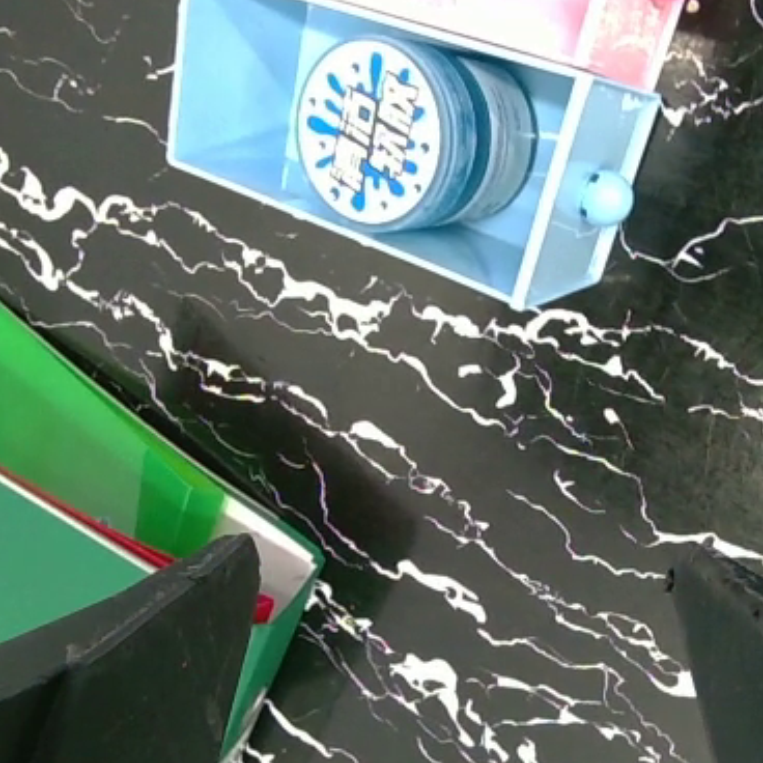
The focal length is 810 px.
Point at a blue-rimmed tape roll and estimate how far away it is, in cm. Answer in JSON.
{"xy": [415, 131], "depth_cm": 26.7}
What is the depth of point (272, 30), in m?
0.335
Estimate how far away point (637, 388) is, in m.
0.332
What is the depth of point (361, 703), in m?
0.447
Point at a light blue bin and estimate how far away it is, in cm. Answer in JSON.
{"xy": [253, 36], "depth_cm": 32.9}
